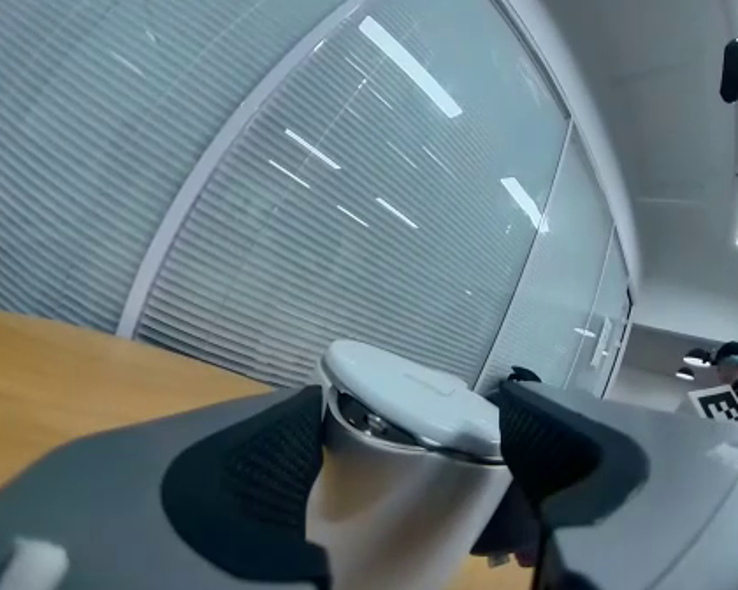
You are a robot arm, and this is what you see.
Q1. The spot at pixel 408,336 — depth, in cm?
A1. 81.1cm

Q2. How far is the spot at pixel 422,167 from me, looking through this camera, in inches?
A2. 27.6in

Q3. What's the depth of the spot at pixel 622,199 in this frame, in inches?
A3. 59.7in

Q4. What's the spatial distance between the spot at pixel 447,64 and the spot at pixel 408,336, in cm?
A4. 90.1cm

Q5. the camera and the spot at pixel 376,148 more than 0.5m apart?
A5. yep

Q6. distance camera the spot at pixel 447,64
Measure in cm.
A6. 64.2cm

